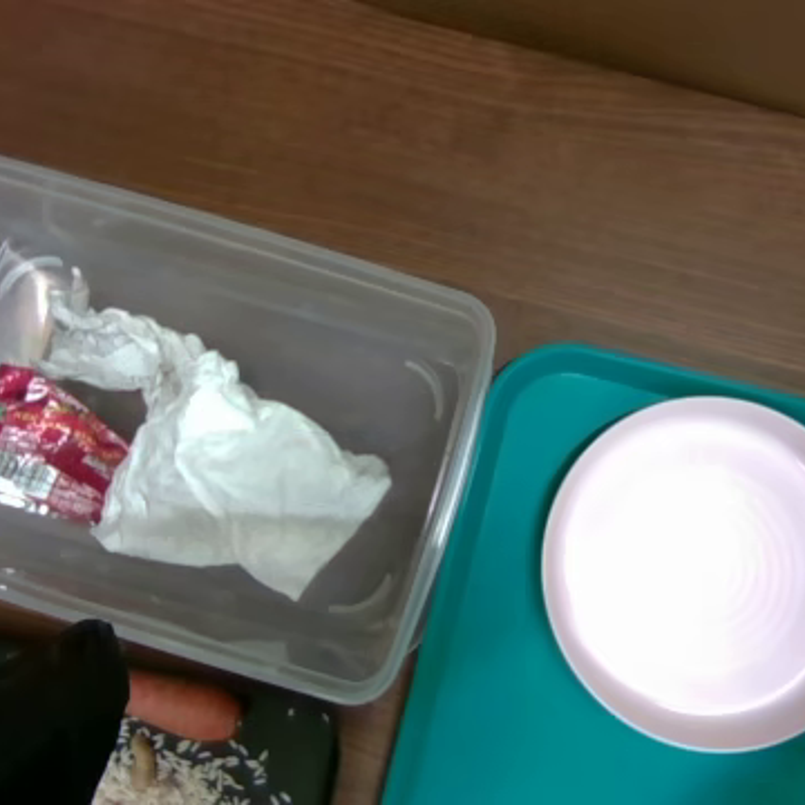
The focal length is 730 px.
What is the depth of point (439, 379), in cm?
42.1
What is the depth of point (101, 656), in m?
0.090
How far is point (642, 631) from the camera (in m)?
0.398
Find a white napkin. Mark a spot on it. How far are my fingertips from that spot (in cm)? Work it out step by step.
Where the fingertips would meet: at (466, 661), depth ~ 9.5 cm
White napkin: at (240, 490), depth ~ 37.6 cm
Ahead = object depth - fingertip depth = 37.6 - 9.5 = 28.1 cm
Right of the fingertips ~ -12.0 cm
Down from the fingertips ~ 1.1 cm
Total distance = sqrt(ahead**2 + right**2 + down**2) = sqrt(28.1**2 + (-12.0)**2 + 1.1**2) = 30.6 cm
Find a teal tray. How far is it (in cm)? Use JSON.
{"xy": [508, 739], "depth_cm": 39.3}
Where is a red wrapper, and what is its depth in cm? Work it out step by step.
Position in the image: (52, 450)
Opposite edges: (29, 508), (67, 393)
Span in the image = sqrt((67 - 29)**2 + (508 - 393)**2) = 121 px
Physical span ~ 6.5 cm
Depth = focal length * physical span / span in the image = 730 * 6.5 / 121 = 39.2 cm
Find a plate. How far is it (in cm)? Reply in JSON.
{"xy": [712, 548], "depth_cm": 40.7}
